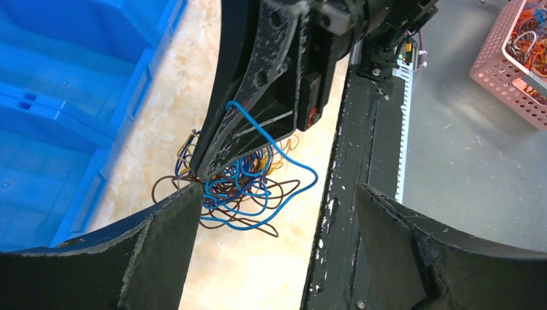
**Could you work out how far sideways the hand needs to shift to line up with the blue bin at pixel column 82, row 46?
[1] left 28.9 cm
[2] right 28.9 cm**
1

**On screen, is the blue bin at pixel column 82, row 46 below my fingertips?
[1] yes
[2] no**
2

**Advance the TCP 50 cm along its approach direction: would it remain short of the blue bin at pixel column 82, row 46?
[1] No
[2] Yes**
1

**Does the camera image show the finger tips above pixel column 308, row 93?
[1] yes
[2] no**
2

